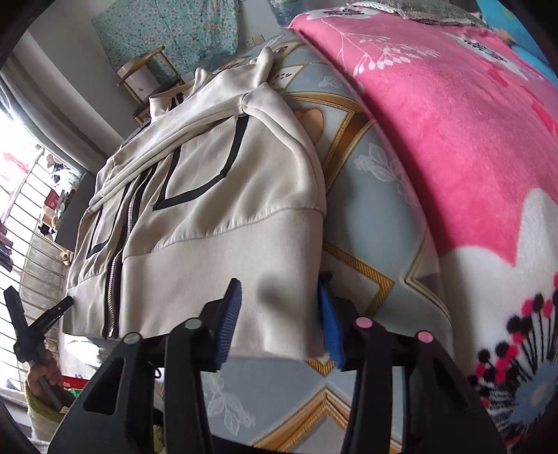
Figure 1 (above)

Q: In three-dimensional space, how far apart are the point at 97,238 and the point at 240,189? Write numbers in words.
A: thirty-one centimetres
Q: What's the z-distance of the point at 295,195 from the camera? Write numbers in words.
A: thirteen centimetres
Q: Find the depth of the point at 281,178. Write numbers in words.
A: fifteen centimetres
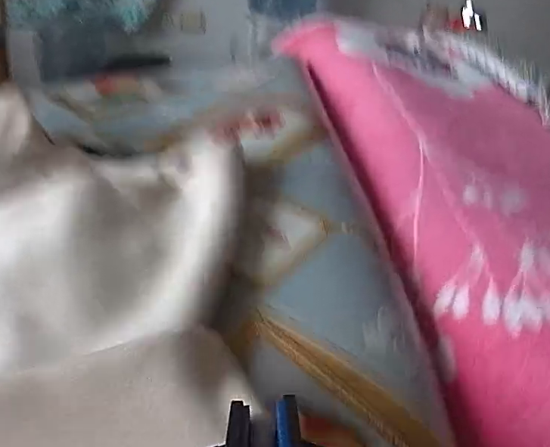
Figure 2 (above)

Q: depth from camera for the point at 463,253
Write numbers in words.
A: twenty-seven centimetres
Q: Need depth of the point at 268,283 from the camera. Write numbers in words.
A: twenty-three centimetres
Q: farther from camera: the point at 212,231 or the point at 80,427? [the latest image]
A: the point at 212,231
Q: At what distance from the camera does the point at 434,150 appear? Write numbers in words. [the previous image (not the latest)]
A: twelve centimetres
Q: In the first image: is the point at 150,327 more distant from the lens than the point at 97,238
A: no
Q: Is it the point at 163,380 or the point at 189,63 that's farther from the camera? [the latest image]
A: the point at 189,63
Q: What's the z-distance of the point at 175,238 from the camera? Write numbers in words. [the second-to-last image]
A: eighteen centimetres
